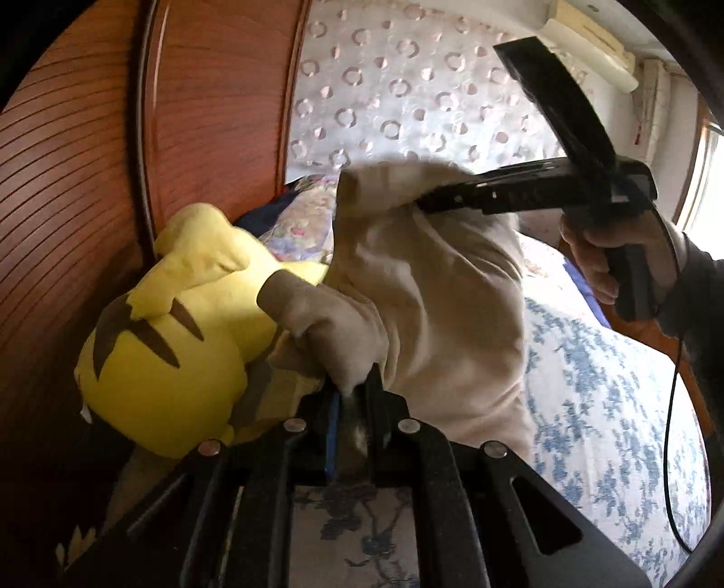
**Question:** Report the depth value at the surface at (300, 321).
**Answer:** The depth is 10.3 centimetres.

**Question:** Camera-to-surface at (568, 393) range?
**Answer:** It's 18.8 centimetres away.

**Question:** Give a pixel on the yellow plush toy, and its distance along the optical axis in cm.
**Answer:** (172, 344), 26.8 centimetres

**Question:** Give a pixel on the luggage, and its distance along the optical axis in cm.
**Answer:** I'd need a view that shows the luggage, and this one doesn't.

